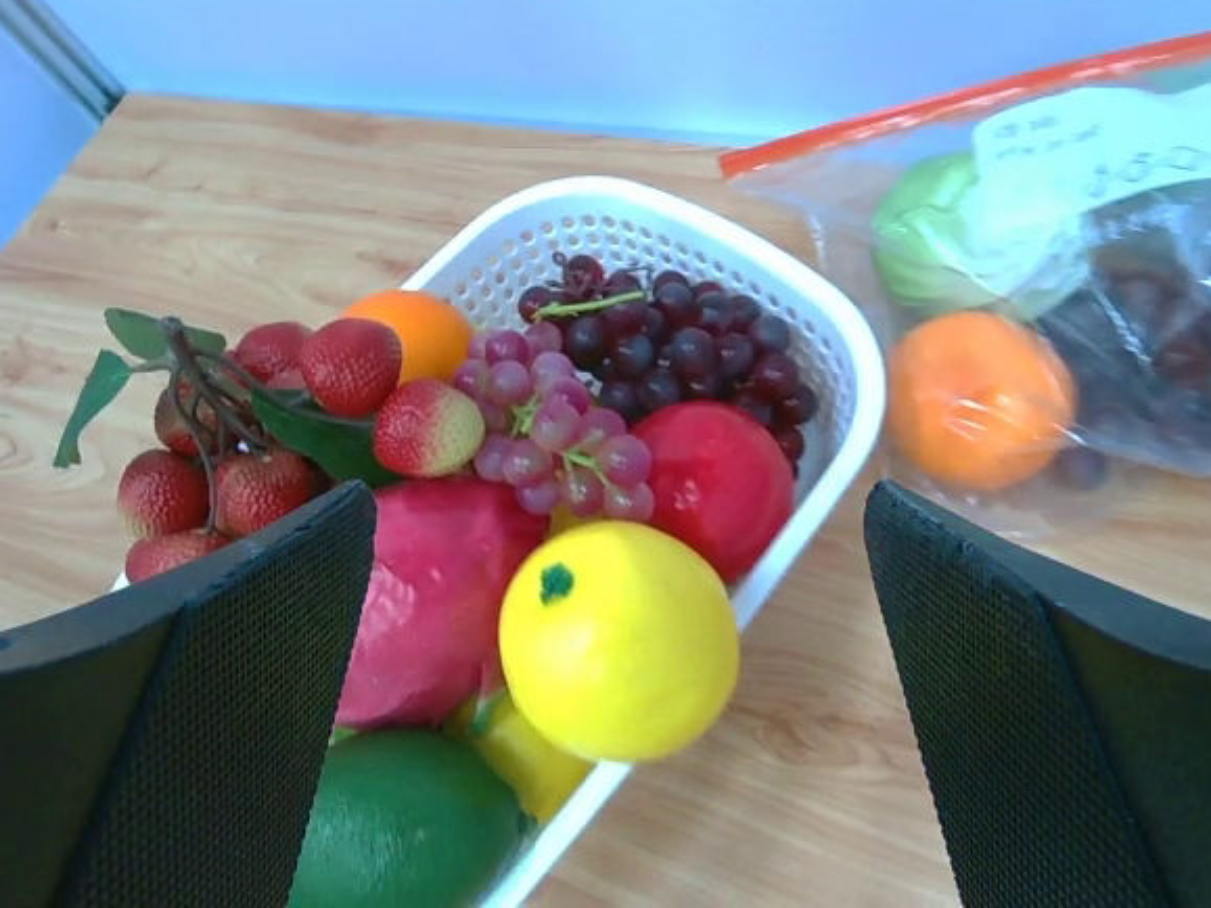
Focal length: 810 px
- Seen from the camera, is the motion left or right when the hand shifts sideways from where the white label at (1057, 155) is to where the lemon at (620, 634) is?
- left
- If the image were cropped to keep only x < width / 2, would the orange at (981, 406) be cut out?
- yes
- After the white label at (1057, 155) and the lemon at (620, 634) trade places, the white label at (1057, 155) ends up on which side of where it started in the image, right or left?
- left
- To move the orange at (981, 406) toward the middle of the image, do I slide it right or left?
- left
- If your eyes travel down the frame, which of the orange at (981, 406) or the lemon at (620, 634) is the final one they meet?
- the lemon
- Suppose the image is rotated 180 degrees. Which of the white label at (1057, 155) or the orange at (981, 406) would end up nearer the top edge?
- the orange
